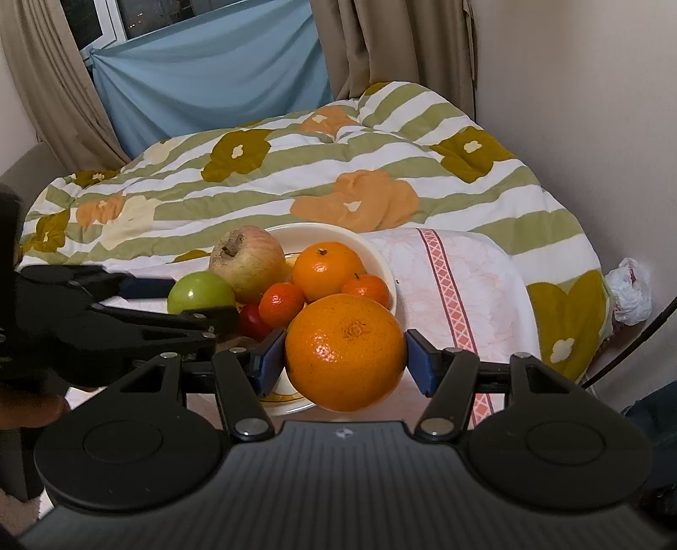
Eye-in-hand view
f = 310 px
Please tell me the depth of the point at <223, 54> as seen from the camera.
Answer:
44.6 inches.
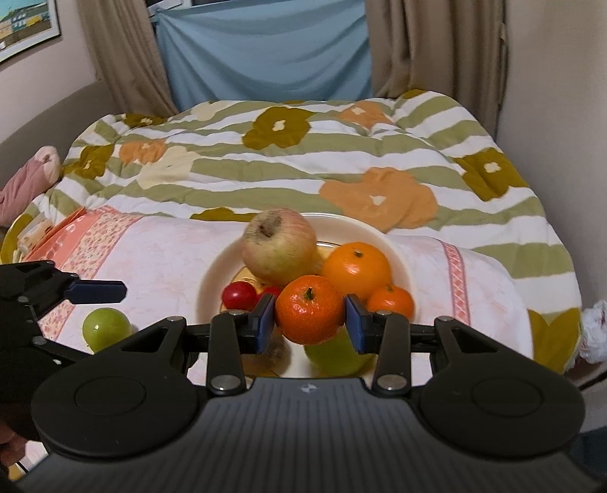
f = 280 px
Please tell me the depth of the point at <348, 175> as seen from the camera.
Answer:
28.5 inches.
